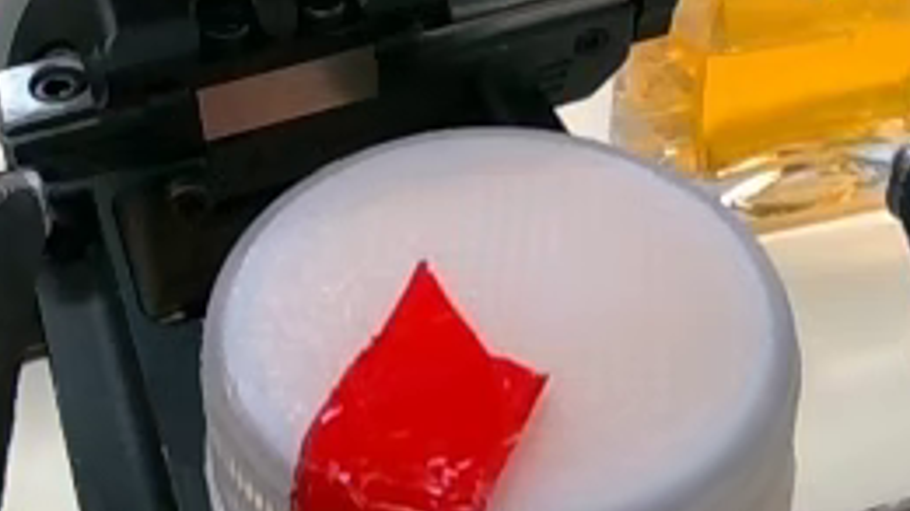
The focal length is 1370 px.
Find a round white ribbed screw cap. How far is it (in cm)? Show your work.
Location: (495, 362)
Endpoints: (208, 435), (792, 435)
Span in pixels = 792 − 208 = 584 px
Real span ≈ 3.5 cm
Distance = focal length × real span ÷ span in pixels = 1370 × 3.5 ÷ 584 = 8.2 cm
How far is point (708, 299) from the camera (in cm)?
8.4
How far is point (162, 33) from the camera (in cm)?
13.3
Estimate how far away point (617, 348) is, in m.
0.08
